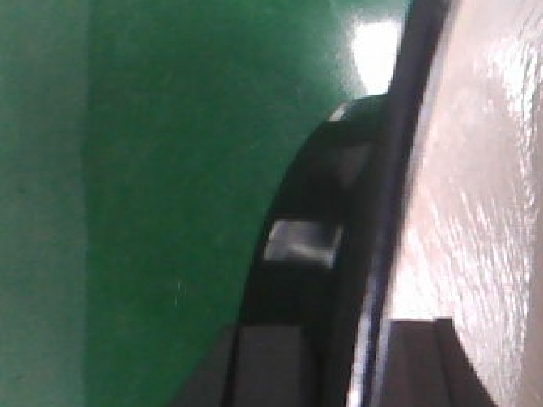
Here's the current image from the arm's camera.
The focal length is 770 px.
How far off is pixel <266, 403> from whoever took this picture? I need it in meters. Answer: 0.090 m
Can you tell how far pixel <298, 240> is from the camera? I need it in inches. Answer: 4.7 in
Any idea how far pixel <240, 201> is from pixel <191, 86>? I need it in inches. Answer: 1.9 in
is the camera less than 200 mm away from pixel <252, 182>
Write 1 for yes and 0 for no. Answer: 0
